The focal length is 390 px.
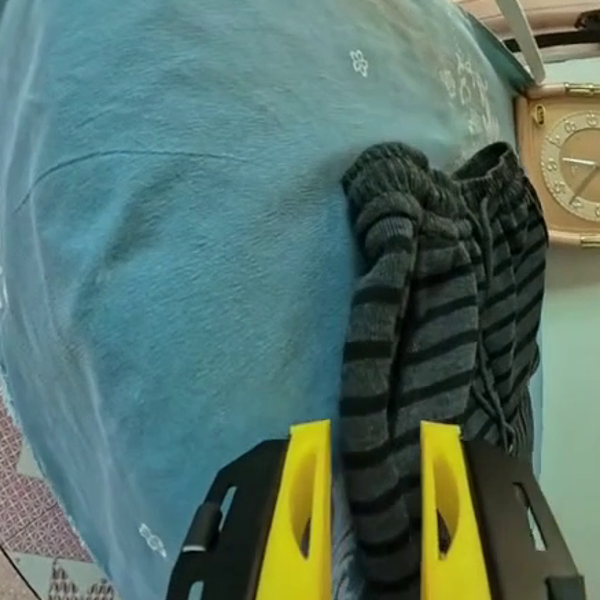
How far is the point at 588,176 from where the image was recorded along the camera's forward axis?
2.695 feet

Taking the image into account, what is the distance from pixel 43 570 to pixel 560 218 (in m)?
1.421

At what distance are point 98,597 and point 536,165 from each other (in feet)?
4.719

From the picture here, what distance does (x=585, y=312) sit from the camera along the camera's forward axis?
92.8 centimetres

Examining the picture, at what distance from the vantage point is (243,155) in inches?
7.99

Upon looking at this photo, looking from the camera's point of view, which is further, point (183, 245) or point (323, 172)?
point (323, 172)

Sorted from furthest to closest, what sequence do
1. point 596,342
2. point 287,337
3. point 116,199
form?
1. point 596,342
2. point 287,337
3. point 116,199

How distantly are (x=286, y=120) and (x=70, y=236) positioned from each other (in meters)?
0.132

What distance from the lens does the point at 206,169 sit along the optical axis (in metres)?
0.186

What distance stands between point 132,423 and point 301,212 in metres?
0.145

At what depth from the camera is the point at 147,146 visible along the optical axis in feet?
0.540

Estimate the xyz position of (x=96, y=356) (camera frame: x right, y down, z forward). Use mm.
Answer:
(-95, 20, 171)

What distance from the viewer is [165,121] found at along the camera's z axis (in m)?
0.169

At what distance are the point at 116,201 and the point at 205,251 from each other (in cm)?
4.8

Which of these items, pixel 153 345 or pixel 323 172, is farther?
pixel 323 172

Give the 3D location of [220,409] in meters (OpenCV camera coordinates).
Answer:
(-0.040, 0.052, 0.186)

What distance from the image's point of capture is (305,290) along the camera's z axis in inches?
8.85

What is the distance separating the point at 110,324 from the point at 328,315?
12.1 cm

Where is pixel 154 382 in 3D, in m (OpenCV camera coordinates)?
(-0.069, 0.034, 0.176)

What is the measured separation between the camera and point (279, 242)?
0.217 meters

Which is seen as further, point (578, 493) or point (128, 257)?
point (578, 493)

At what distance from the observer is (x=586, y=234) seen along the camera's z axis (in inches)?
32.79

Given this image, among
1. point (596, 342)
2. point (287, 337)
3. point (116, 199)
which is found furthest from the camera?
point (596, 342)
